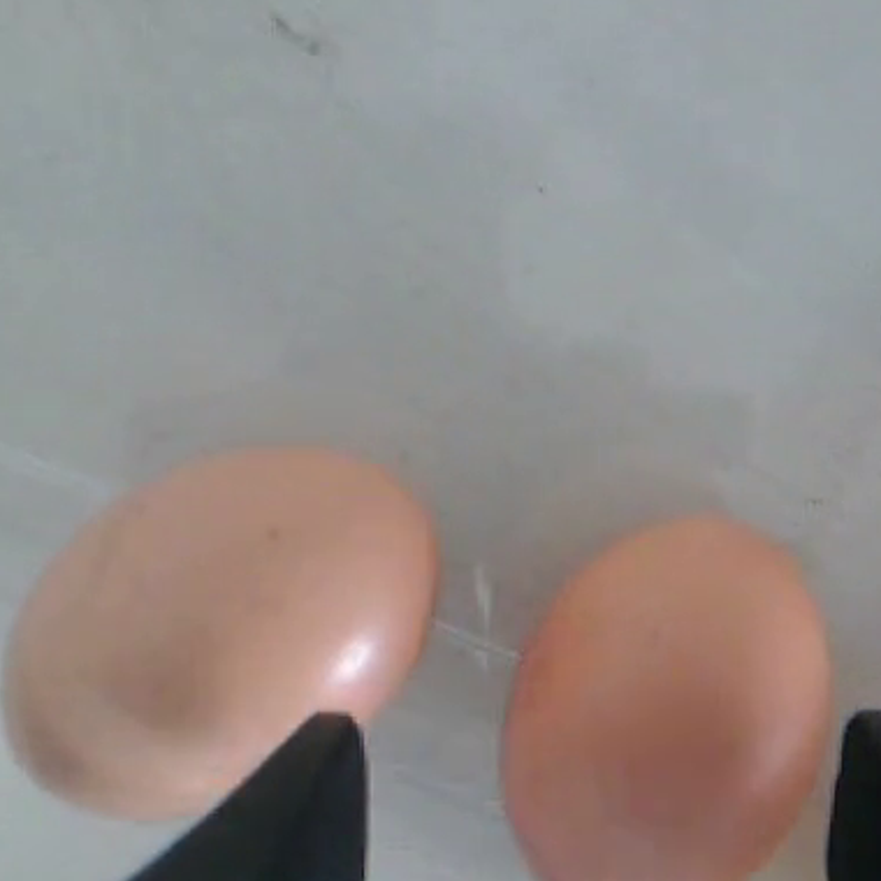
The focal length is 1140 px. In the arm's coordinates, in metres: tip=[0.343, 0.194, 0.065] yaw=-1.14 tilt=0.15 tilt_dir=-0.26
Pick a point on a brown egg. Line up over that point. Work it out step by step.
Brown egg: pixel (249, 594)
Going straight down, the gripper lands at: (591, 716)
Error right in the image ≈ -0.040 m
Error up in the image ≈ 0.016 m
Image right, in the arm's axes = (cos(yaw), sin(yaw)) = (cos(-1.14), sin(-1.14)) = (0.418, -0.909)
Image up, in the arm's axes = (-sin(yaw), cos(yaw)) = (0.909, 0.418)
Move = error right · image right + error up · image up = -0.040 · (0.418, -0.909) + 0.016 · (0.909, 0.418) = (-0.002, 0.043) m
Goal = tip + move = (0.343, 0.194) + (-0.002, 0.043) = (0.341, 0.237) m
Length of the move = √((-0.002)² + 0.043²) = 0.043 m
Lined up before moving (within 0.02 m)? 0.043 ≥ 0.02, so no
